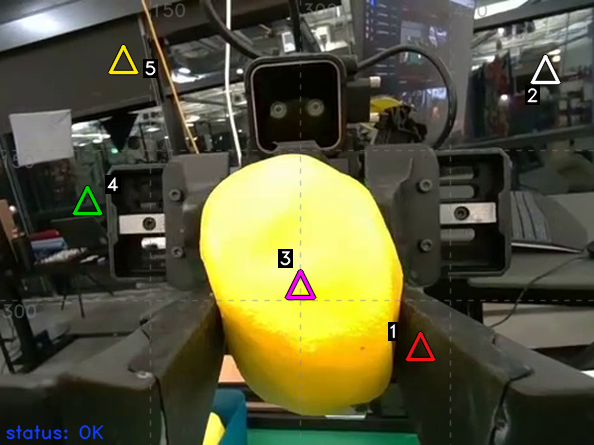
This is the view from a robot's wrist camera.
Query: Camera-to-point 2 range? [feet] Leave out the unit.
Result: 8.6
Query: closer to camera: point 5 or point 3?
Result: point 3
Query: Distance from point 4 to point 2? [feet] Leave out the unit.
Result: 10.9
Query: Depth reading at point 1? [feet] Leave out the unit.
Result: 0.3
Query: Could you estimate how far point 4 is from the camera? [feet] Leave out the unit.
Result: 9.9
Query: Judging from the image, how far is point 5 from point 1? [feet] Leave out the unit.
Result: 10.0
